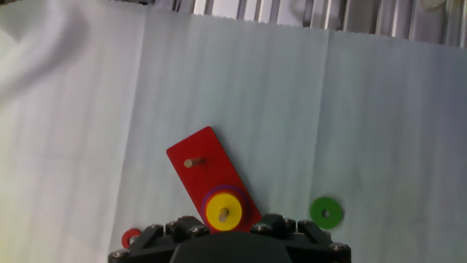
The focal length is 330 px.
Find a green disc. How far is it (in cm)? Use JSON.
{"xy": [326, 212], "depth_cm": 36.8}
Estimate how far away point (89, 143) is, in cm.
38.8
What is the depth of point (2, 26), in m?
0.402
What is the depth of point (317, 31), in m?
0.391
